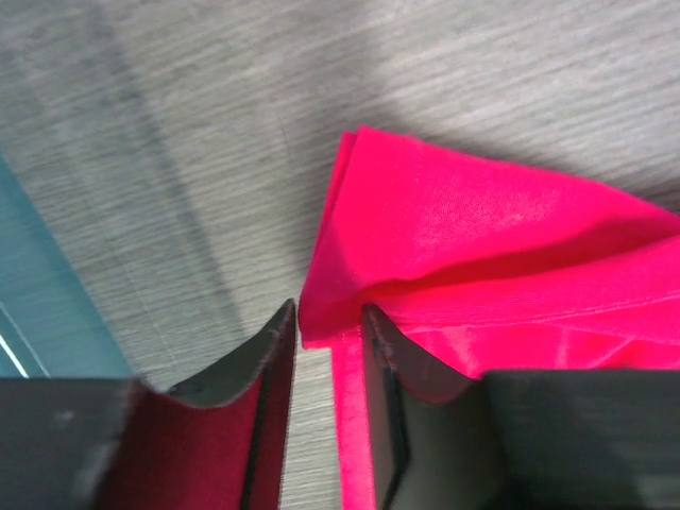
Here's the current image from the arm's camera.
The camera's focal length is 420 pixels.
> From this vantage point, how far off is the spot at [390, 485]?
0.075 m.
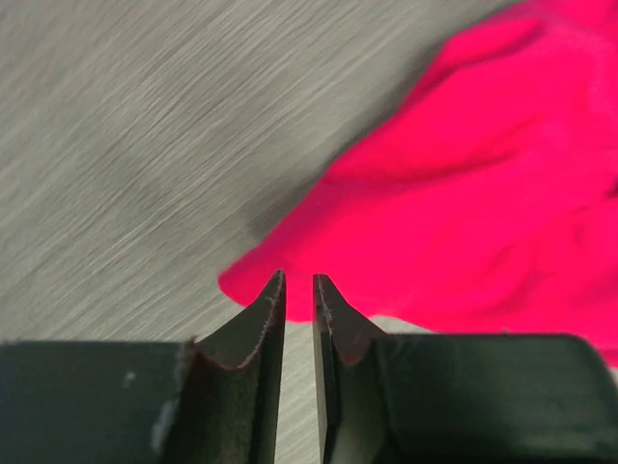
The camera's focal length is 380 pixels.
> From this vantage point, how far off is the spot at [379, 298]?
0.219 m.
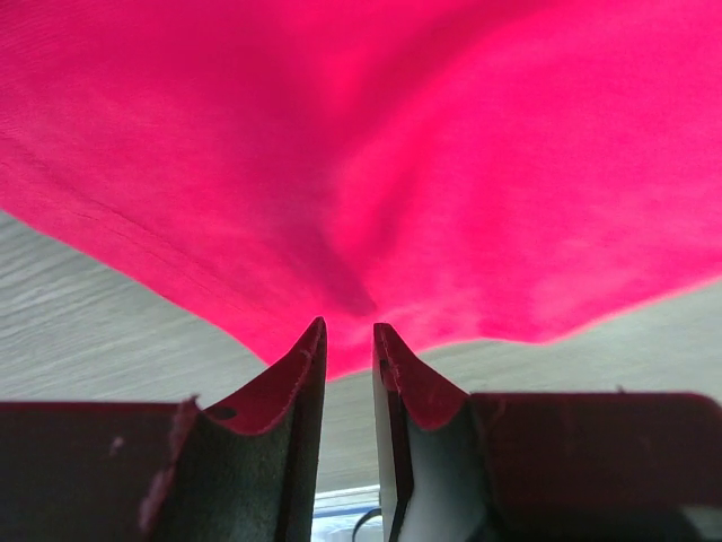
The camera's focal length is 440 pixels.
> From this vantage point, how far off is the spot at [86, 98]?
0.095 m.
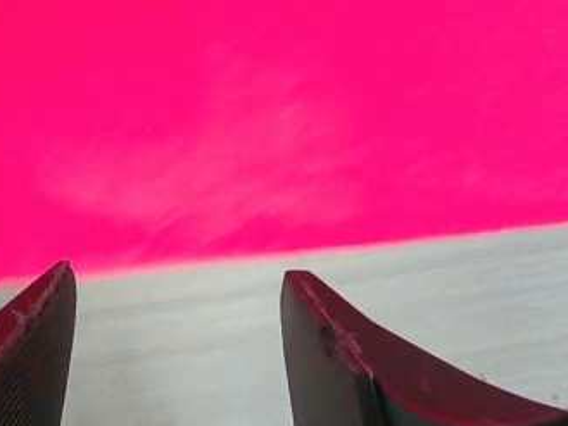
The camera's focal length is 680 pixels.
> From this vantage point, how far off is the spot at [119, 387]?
0.295 m.
